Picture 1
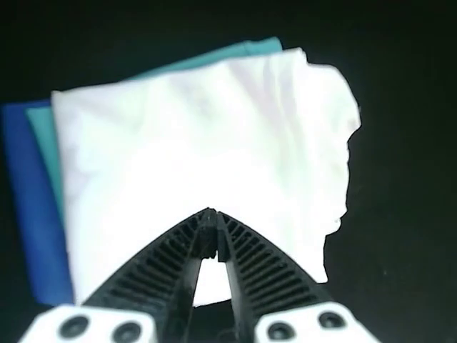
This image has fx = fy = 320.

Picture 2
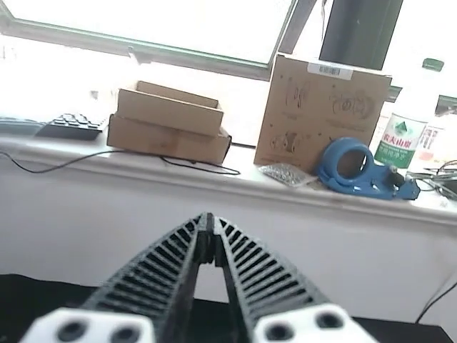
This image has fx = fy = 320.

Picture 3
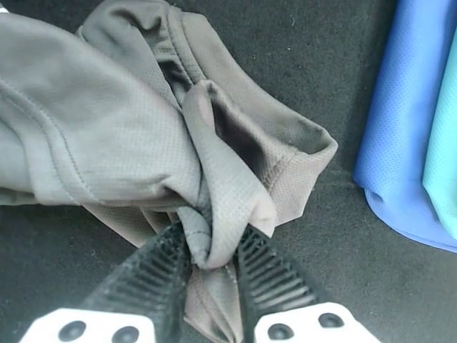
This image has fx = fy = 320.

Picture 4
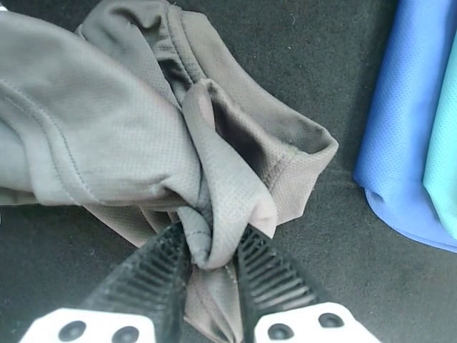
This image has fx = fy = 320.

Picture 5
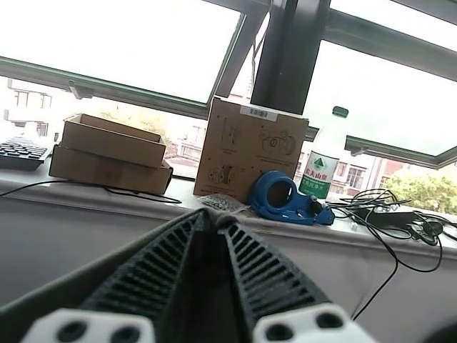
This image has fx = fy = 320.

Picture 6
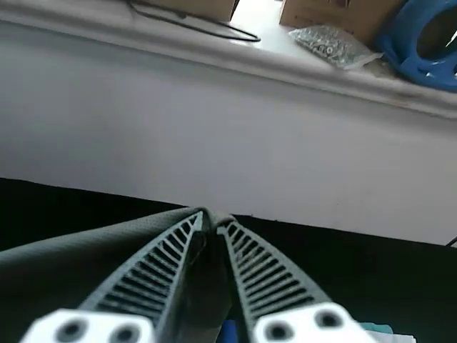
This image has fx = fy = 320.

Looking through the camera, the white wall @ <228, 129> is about 469 mm away.
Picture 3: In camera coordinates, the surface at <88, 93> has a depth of 125 mm.
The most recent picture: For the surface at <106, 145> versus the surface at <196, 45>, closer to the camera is the surface at <196, 45>.
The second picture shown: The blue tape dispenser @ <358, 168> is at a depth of 602 mm.
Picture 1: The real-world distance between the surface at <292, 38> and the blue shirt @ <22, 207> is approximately 237 mm.
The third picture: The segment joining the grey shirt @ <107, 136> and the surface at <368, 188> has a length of 137 mm.
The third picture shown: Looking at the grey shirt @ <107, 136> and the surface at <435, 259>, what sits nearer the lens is the grey shirt @ <107, 136>.
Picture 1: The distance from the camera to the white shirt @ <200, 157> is 236 mm.
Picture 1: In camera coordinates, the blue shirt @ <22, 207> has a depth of 216 mm.
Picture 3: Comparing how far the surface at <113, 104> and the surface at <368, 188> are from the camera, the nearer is the surface at <113, 104>.
